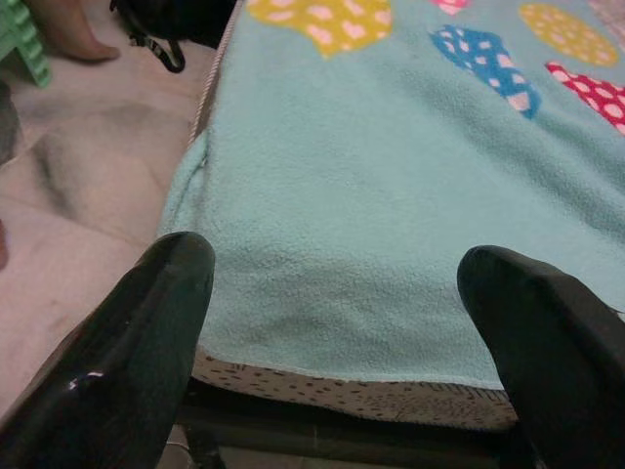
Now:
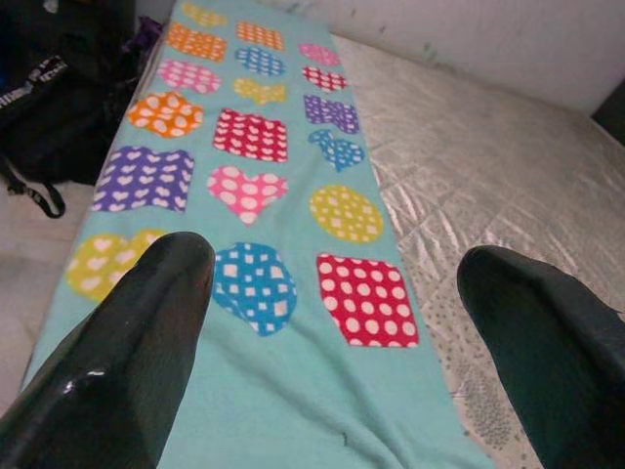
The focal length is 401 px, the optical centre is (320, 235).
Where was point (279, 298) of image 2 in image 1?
[515, 90]
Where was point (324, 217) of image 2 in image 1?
[541, 30]
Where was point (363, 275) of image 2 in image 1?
[609, 95]
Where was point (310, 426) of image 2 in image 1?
[601, 233]
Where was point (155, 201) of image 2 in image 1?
out of view
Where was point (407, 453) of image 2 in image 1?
out of view
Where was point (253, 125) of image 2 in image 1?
out of view
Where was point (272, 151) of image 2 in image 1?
out of view
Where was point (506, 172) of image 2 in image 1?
out of view
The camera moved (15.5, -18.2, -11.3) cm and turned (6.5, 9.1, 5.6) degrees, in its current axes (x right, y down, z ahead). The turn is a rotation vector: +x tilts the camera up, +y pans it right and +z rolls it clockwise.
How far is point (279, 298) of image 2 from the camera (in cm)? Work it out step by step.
Same point in image 1: (515, 90)
Lens distortion: small
Without the rotation = (515, 90) rotated by (-6.5, -9.1, -5.6) degrees = (425, 133)
Shift in y = 133 - 298 = -165 px
Pixels from centre = 133 - 235 = -102 px
Depth = (focal length × move down - pixels from centre × move ahead) / shift = (401 × (-18.2) - (-102) × (-11.3)) / (-165) = (-7298.2 - 1152.6) / (-165) = -8450.8 / (-165) = 51.2 cm
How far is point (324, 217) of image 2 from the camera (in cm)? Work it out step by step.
Same point in image 1: (541, 30)
Lens distortion: small
Without the rotation = (541, 30) rotated by (-6.5, -9.1, -5.6) degrees = (440, 80)
Shift in y = 80 - 217 = -137 px
Pixels from centre = 80 - 235 = -155 px
Depth = (focal length × move down - pixels from centre × move ahead) / shift = (401 × (-18.2) - (-155) × (-11.3)) / (-137) = (-7298.2 - 1751.5) / (-137) = -9049.7 / (-137) = 66.1 cm
